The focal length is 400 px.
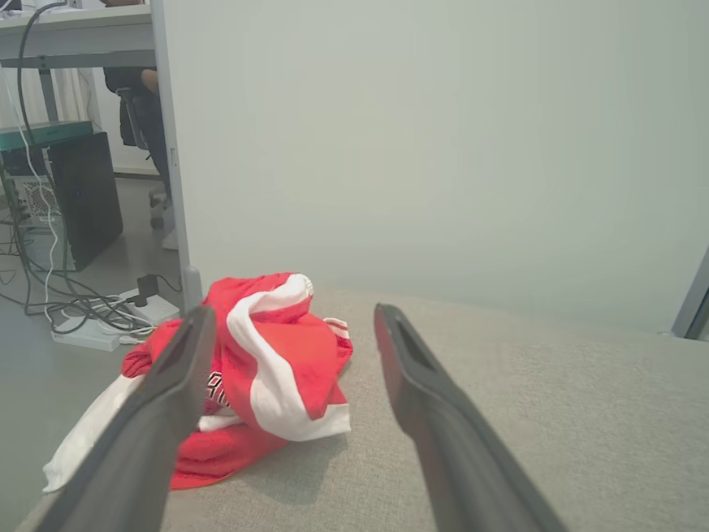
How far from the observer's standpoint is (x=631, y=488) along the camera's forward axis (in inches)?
10.69

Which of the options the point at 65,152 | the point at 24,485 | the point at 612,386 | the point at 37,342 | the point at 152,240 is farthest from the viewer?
the point at 152,240

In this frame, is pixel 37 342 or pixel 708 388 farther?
pixel 37 342

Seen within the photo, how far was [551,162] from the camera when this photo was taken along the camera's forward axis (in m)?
0.706

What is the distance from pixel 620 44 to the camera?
63.2cm

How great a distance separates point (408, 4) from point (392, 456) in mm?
662

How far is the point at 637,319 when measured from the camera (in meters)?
0.774

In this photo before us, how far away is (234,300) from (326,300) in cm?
24.7

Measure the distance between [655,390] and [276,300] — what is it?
349mm

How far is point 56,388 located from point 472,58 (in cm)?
109.4

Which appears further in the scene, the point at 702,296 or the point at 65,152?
the point at 65,152

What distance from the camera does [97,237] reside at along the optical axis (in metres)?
1.589

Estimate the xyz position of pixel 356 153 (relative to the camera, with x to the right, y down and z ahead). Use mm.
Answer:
(1, -206, 752)

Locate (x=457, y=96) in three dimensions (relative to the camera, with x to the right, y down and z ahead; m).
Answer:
(0.167, -0.278, 0.692)

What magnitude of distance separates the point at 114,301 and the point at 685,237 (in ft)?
4.564

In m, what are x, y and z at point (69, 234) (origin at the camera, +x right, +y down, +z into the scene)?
(-1.057, -0.123, 1.361)

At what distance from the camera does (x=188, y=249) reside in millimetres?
888

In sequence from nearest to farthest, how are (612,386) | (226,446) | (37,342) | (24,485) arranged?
(226,446) → (612,386) → (24,485) → (37,342)

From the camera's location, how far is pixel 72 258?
139.1 centimetres

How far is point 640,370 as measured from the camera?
0.407m

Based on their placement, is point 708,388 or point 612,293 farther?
point 612,293

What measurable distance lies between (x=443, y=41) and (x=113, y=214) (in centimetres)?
168.2

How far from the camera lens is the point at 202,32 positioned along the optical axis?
2.336ft
